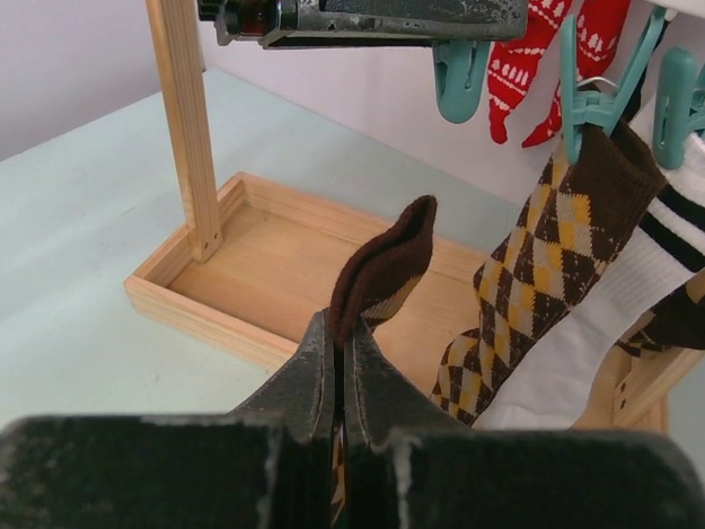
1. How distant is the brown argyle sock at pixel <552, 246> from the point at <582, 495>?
8.6 in
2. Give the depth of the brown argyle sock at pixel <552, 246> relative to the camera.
9.1 in
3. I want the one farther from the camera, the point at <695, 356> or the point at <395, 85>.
the point at <395, 85>
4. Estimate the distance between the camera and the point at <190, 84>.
18.6 in
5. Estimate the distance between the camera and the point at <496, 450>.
1.3 in
